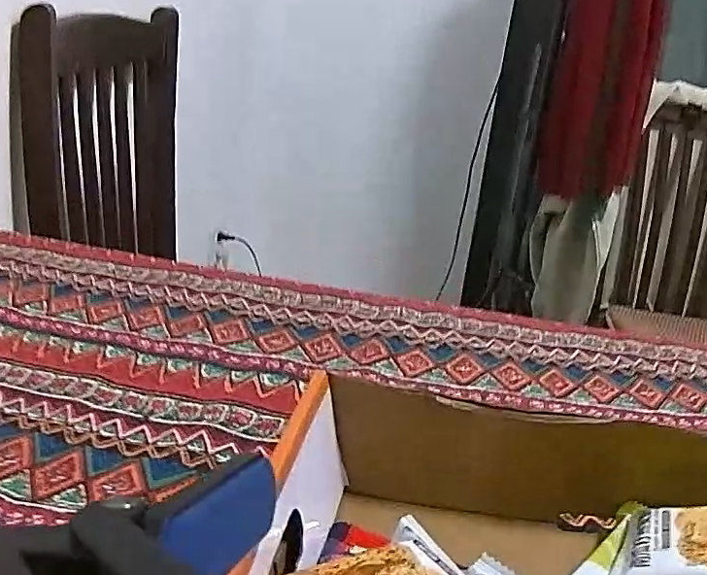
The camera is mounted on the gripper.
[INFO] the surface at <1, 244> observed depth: 67cm
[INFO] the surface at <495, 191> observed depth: 180cm
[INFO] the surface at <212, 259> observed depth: 163cm
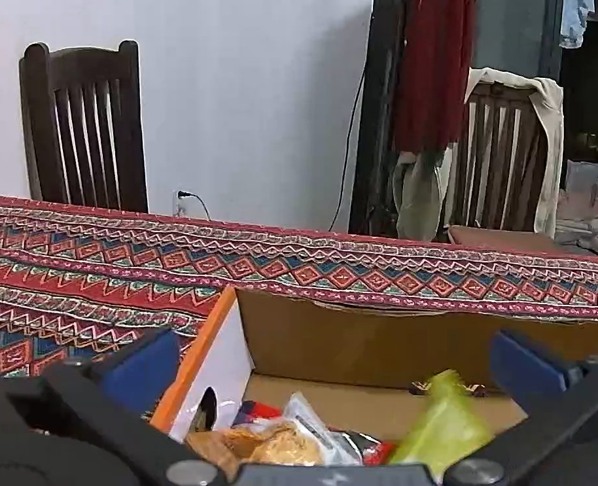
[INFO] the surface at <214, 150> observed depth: 186cm
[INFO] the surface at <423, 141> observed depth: 144cm
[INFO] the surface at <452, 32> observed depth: 129cm
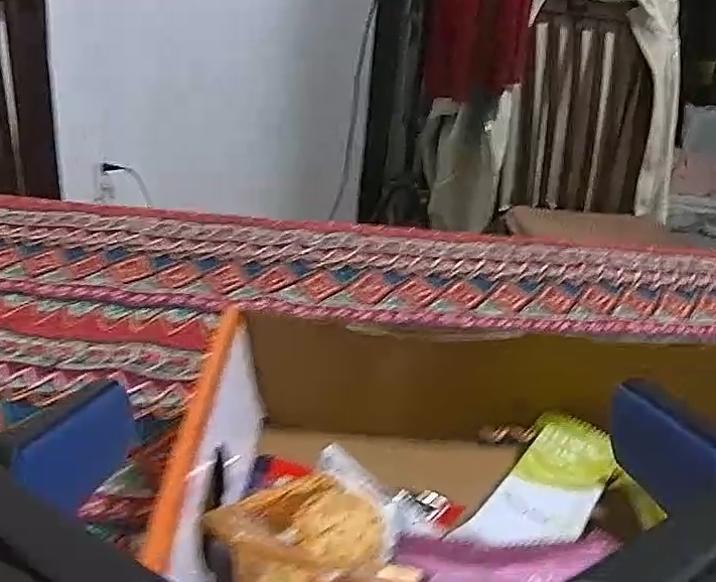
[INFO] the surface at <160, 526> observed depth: 23cm
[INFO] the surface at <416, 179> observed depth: 178cm
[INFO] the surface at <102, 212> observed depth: 64cm
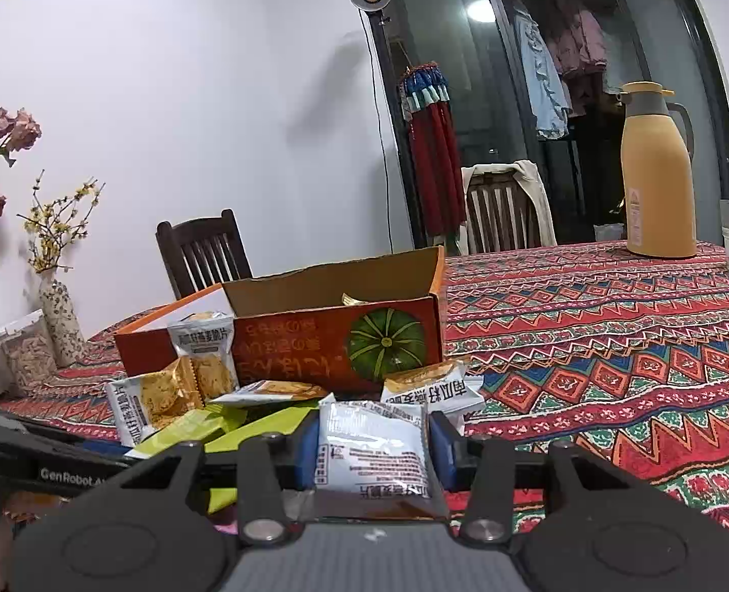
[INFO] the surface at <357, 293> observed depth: 49cm
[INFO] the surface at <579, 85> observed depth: 242cm
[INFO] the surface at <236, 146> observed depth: 149cm
